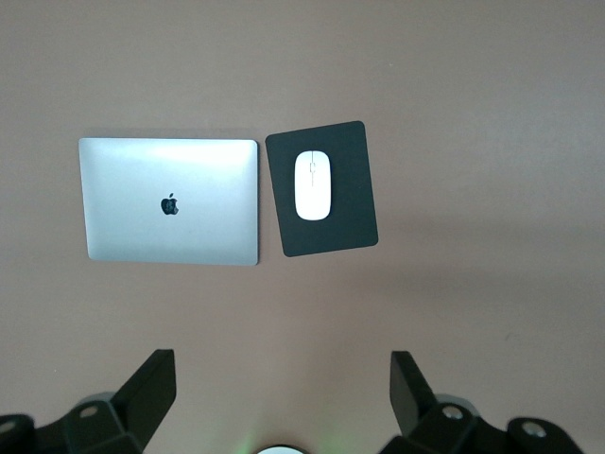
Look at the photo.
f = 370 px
Query: If the laptop were set centered on the mouse, would some of the mouse still show around it when seen from above?
Result: no
Query: To start with the rightmost of the two items in the image, which should the arm pick up, the laptop or the mouse?
Result: the mouse
Query: From one position equally far from both, which of the mouse or the laptop would still fit entirely in the frame at a tighter zoom?
Result: the mouse
Query: After a vertical flip (top swapped with bottom), which half of the image would the laptop be in, right or left?
Result: left
